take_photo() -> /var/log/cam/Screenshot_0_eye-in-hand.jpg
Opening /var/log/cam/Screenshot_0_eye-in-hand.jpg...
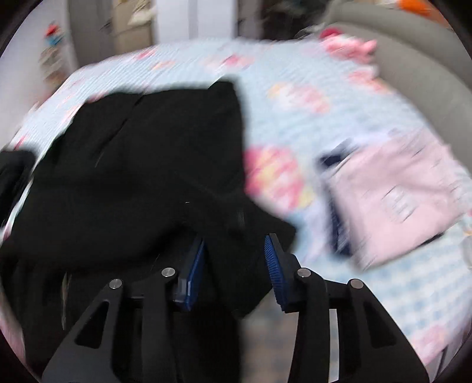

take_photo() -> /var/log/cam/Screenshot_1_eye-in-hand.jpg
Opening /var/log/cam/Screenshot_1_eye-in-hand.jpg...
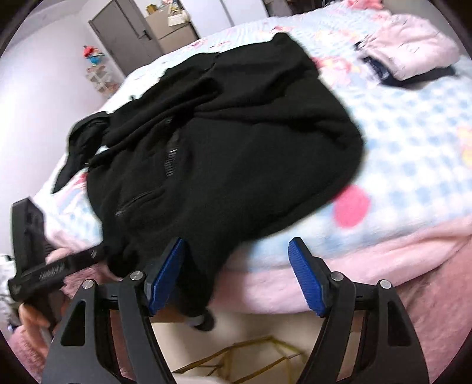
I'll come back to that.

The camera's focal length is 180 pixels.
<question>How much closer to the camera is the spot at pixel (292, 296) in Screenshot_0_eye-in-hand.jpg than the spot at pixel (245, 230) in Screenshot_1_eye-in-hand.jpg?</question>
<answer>0.061 m</answer>
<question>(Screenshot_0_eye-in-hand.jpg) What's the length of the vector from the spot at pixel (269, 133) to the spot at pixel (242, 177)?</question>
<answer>0.094 m</answer>
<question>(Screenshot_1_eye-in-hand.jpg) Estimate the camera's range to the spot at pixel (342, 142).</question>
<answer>0.140 m</answer>
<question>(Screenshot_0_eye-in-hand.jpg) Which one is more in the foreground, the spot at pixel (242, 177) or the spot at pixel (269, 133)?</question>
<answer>the spot at pixel (242, 177)</answer>
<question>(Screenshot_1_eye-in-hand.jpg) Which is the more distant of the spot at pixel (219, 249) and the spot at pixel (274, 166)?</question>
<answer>the spot at pixel (274, 166)</answer>
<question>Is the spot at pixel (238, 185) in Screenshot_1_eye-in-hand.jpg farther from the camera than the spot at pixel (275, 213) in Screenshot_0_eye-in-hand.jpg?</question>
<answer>no</answer>
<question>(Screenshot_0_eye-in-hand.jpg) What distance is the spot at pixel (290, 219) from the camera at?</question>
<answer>0.191 m</answer>
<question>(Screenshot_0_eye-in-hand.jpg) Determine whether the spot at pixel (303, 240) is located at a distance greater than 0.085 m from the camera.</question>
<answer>yes</answer>
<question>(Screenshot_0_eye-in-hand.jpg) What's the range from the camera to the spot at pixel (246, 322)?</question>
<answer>0.139 m</answer>
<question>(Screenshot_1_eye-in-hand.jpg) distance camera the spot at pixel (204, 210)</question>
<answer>0.128 m</answer>
